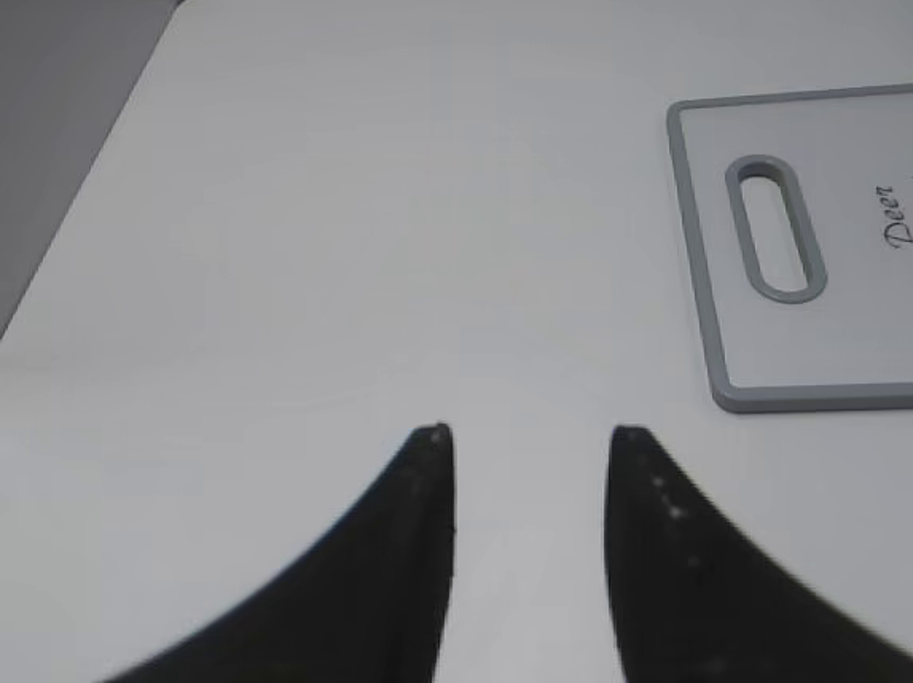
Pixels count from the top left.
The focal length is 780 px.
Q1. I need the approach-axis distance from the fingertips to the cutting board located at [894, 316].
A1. Roughly 26.1 cm

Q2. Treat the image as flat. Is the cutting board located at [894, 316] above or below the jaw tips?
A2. Above

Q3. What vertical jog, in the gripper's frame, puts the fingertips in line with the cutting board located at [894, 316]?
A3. Down by 8.3 cm

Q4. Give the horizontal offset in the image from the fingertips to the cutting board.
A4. Right by 18.6 cm

